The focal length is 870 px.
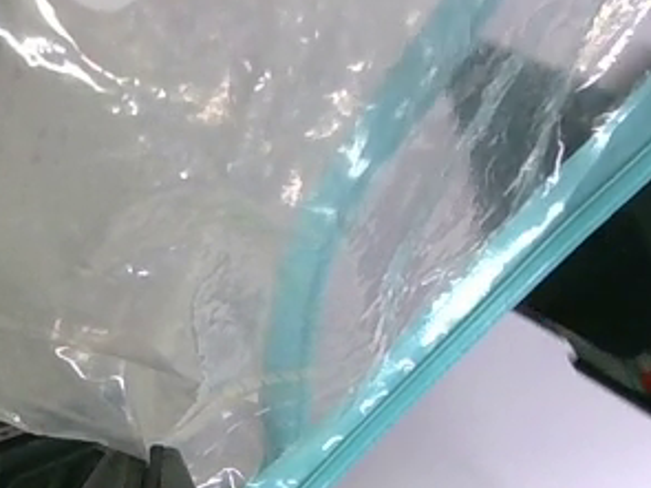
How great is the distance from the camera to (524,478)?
751mm

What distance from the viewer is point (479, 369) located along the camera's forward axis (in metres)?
0.759

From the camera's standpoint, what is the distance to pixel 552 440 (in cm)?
74.8

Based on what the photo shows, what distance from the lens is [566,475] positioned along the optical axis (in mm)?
746

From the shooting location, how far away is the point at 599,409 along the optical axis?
0.743 meters

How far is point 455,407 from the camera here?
29.95 inches

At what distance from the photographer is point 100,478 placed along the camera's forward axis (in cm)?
11.5
